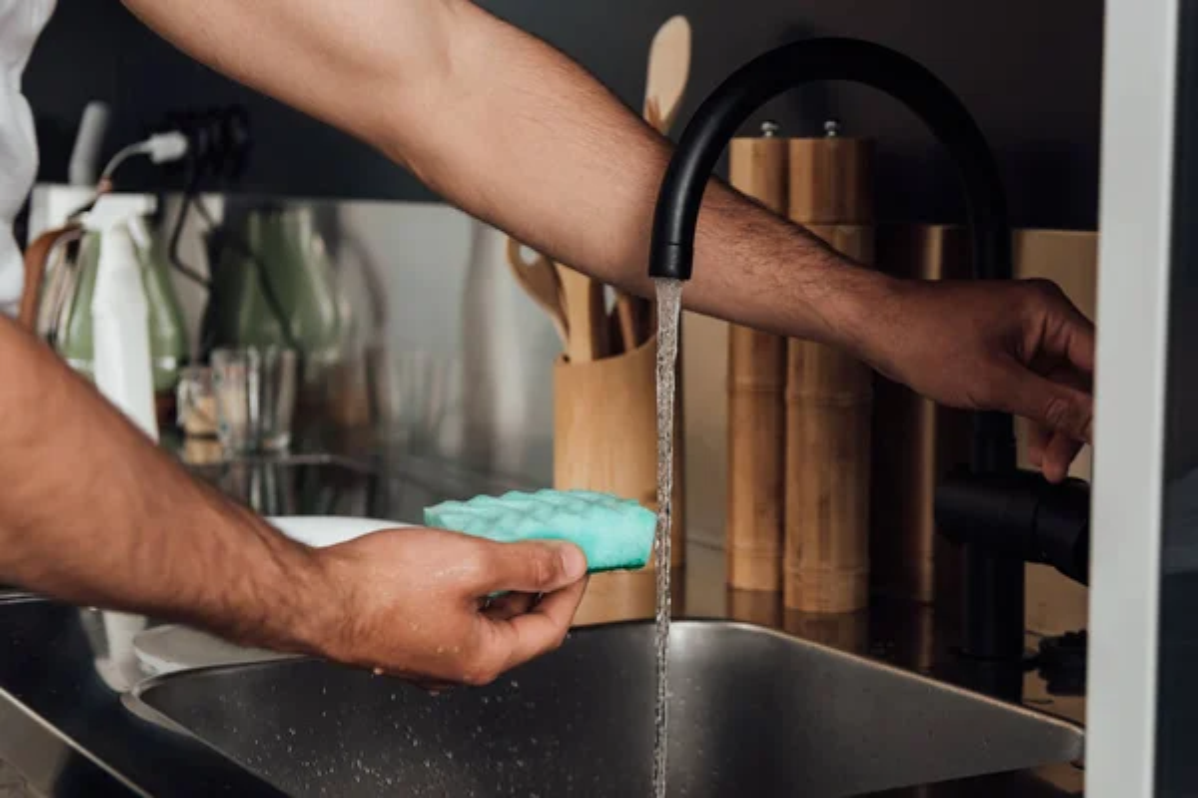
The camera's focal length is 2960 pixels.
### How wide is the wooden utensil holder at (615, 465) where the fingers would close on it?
The breadth of the wooden utensil holder at (615, 465) is about 0.3ft.

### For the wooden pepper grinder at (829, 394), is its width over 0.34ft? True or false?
False.

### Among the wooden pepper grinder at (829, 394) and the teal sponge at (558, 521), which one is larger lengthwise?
Going by longest dimension, the larger of the wooden pepper grinder at (829, 394) and the teal sponge at (558, 521) is the wooden pepper grinder.

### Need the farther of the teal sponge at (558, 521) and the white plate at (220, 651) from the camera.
When the teal sponge at (558, 521) and the white plate at (220, 651) are compared by camera distance, the farther is the white plate.

